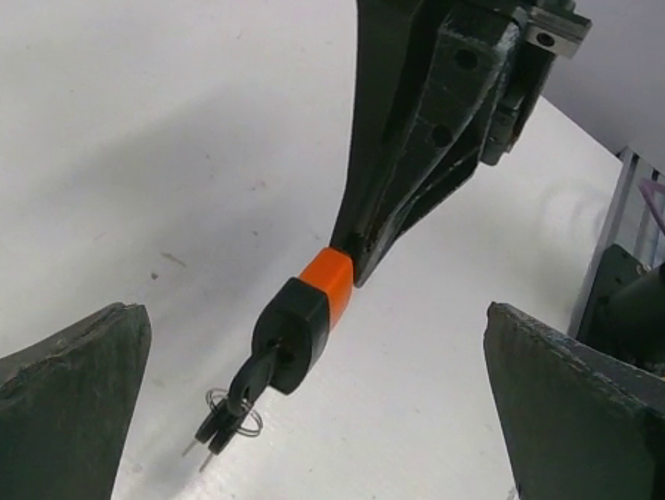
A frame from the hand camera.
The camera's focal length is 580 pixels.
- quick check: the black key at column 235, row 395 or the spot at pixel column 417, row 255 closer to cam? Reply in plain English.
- Of the black key at column 235, row 395 and the spot at pixel column 417, row 255, nearest the camera position is the black key at column 235, row 395.
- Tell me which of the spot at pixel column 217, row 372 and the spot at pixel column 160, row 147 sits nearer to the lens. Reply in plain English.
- The spot at pixel column 217, row 372 and the spot at pixel column 160, row 147 differ in depth, and the closer of them is the spot at pixel column 217, row 372.
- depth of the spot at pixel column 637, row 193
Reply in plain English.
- Seen from the camera, the spot at pixel column 637, row 193 lies at a depth of 0.629 m.
